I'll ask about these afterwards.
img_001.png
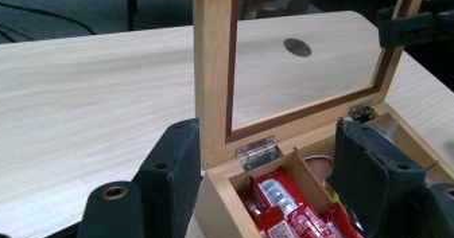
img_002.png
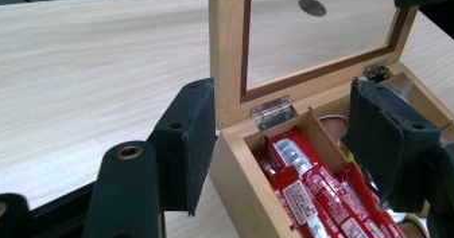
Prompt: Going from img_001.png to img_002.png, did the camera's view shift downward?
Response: Yes

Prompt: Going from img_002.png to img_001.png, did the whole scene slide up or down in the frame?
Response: Down

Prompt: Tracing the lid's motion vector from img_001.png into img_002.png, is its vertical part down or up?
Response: Up

